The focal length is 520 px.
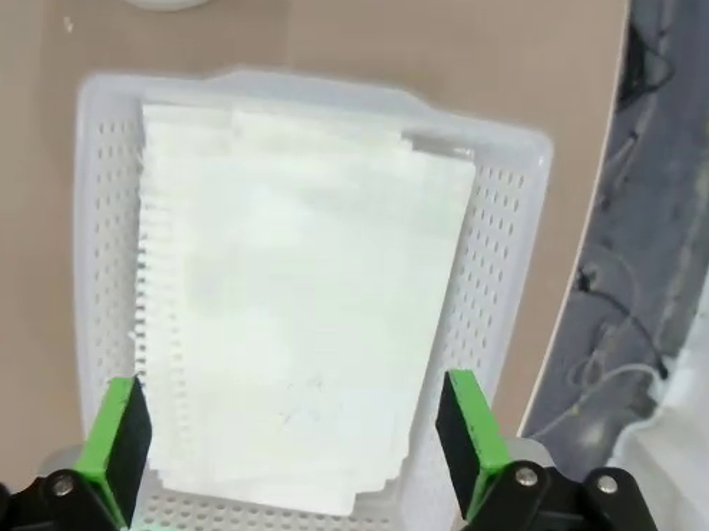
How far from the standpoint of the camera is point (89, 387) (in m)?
0.238

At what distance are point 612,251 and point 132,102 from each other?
131.2 cm

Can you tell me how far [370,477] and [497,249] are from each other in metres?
0.190

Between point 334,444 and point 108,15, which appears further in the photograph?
point 334,444

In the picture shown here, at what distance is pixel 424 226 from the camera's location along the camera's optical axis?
300mm

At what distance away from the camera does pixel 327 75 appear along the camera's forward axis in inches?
10.80

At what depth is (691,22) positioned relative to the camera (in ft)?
3.648

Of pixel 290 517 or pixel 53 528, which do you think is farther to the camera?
pixel 290 517

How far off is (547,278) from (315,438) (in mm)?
186

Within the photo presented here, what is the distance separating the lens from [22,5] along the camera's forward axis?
241 millimetres

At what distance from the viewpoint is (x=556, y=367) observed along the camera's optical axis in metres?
1.361

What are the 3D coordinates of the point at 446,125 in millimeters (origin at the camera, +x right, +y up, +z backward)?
(40, 61, -219)

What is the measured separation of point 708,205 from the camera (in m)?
1.260

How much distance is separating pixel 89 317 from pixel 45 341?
0.359ft

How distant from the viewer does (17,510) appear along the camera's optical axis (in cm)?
8.0

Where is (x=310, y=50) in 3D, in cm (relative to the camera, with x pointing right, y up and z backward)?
(-2.4, 11.8, -26.9)

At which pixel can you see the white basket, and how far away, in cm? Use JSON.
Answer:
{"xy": [512, 252], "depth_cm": 24.3}

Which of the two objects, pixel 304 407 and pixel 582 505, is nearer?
pixel 582 505
